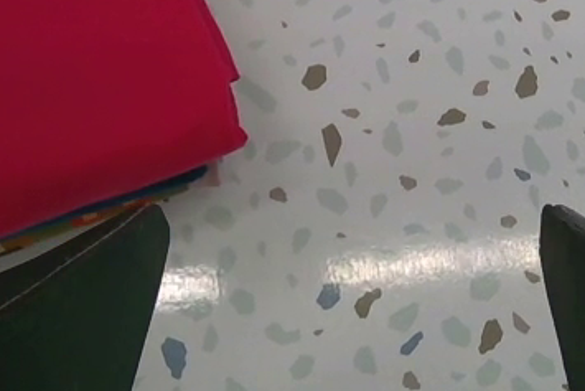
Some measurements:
[INFO] the cloth seen at [40, 65] lateral position vs fingertips: left: 14.3 cm
